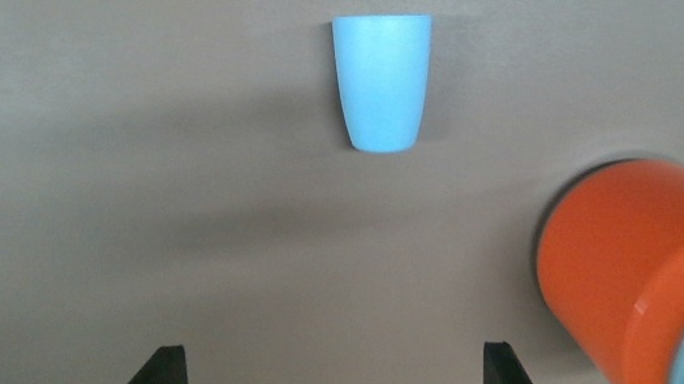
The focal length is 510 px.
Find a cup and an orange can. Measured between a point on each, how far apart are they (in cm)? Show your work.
Cup: at (382, 50), depth ≈ 36.4 cm
Orange can: at (645, 238), depth ≈ 34.2 cm
Difference in the image plane ≈ 22.4 cm
Depth difference = 36.4 - 34.2 = 2.2 cm
Distance = √(difference in the image plane² + depth difference²) = √(22.4² + 2.2²) = 22.5 cm
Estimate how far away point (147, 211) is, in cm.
46.9
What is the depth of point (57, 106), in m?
0.45
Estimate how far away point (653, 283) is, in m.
0.31
